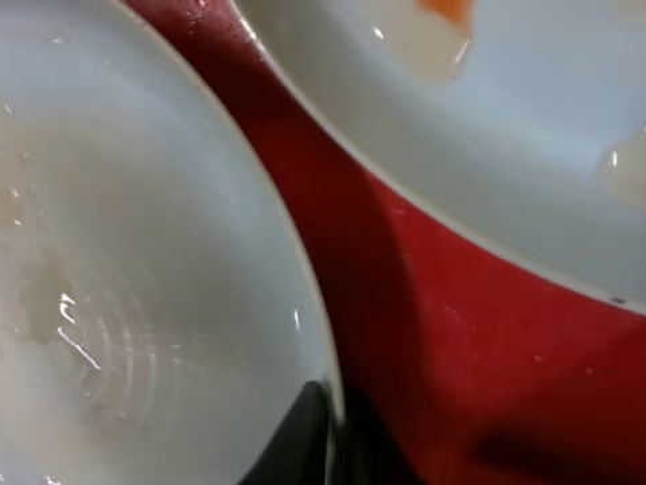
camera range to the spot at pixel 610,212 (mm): 72
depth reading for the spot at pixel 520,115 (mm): 75
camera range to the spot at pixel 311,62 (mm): 84
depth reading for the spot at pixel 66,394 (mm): 117
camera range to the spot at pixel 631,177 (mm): 71
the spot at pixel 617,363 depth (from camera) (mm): 78
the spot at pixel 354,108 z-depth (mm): 83
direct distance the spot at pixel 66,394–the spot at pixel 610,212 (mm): 134
